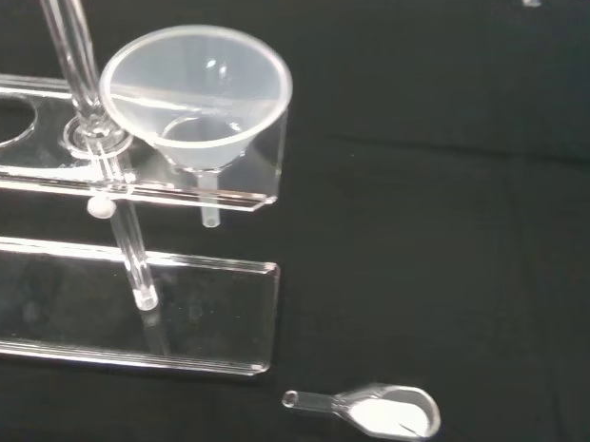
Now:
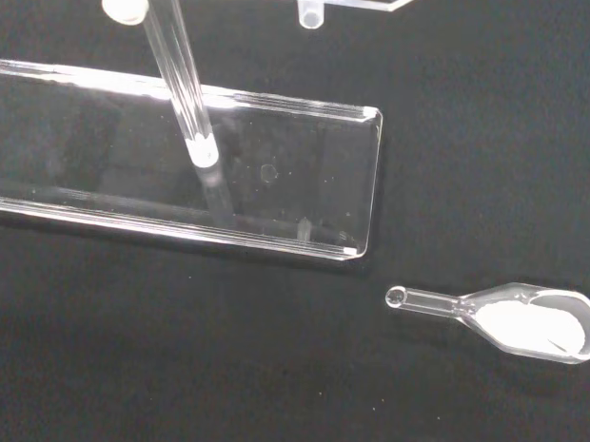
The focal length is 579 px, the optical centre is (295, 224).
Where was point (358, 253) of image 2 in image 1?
[263, 368]
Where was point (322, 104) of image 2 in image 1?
[234, 261]
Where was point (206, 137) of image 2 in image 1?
[148, 287]
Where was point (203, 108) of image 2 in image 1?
[147, 267]
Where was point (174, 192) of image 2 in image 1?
[123, 330]
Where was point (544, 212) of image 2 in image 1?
[396, 332]
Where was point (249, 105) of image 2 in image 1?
[181, 264]
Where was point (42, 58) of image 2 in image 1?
[23, 235]
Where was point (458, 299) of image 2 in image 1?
[334, 398]
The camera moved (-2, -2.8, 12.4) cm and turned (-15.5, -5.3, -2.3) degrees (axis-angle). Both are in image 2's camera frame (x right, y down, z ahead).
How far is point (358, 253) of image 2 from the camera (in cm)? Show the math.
In image 1: (263, 368)
Lens distortion: small
Corrected for the turn = (263, 368) rotated by (15.5, 5.3, 2.3) degrees = (315, 208)
Parallax in y = 208 - 253 = -45 px
Pixels from centre = 208 - 224 = -16 px
Depth = (focal length * move down - pixels from centre * move ahead) / parallax = (579 * (-2.8) - (-16) * 12.4) / (-45) = (-1621.2 - (-198.4)) / (-45) = -1422.8 / (-45) = 31.6 cm
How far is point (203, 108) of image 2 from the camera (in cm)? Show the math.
In image 1: (147, 267)
Lens distortion: small
Corrected for the turn = (147, 267) rotated by (15.5, 5.3, 2.3) degrees = (203, 104)
Parallax in y = 104 - 108 = -4 px, too small to triangulate
Depth ~ 29.2 cm
